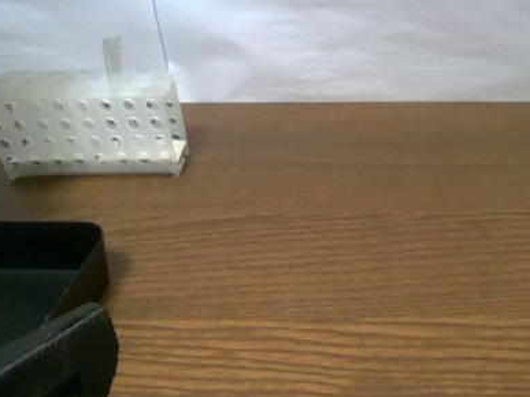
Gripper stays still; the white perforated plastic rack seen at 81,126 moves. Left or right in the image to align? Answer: right
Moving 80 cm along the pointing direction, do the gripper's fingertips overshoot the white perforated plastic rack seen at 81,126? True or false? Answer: true
